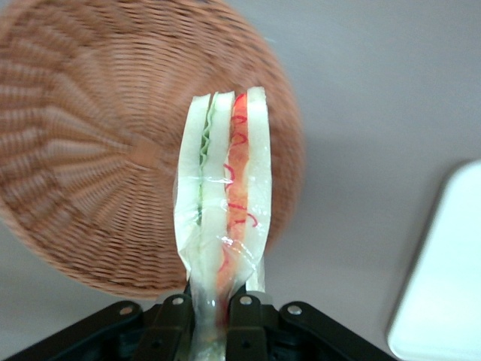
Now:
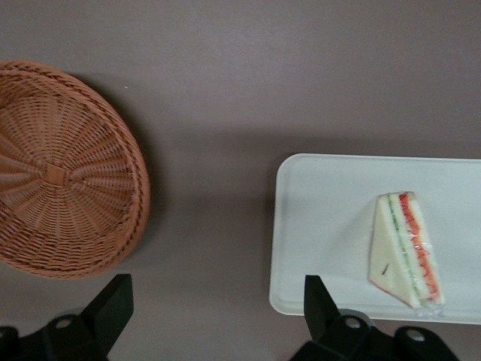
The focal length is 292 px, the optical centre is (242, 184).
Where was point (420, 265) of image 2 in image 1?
out of view
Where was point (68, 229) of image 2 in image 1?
[142, 229]
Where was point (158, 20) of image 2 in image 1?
out of view
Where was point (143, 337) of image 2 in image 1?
out of view
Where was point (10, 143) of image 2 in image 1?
[86, 98]
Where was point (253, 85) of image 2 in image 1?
[448, 63]
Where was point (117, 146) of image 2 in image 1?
hidden
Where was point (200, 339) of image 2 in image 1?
out of view
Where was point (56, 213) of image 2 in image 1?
[131, 206]
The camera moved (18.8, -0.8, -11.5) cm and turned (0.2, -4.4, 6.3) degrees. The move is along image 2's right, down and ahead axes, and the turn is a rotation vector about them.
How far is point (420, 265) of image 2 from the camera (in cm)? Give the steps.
In image 1: out of view, so can't triangulate
Depth ≈ 35.6 cm
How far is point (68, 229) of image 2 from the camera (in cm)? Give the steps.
In image 1: (142, 229)
Lens distortion: small
Corrected for the turn = (142, 229) rotated by (-0.2, 4.4, -6.3) degrees = (172, 238)
Parallax in x = 172 - 68 = 104 px
Pixels from centre = 172 - 242 = -70 px
Depth = (focal length × move right - pixels from centre × move ahead) / parallax = (292 × 18.8 - (-70) × (-11.5)) / 104 = (5489.6 - 805) / 104 = 4684.6 / 104 = 45.0 cm
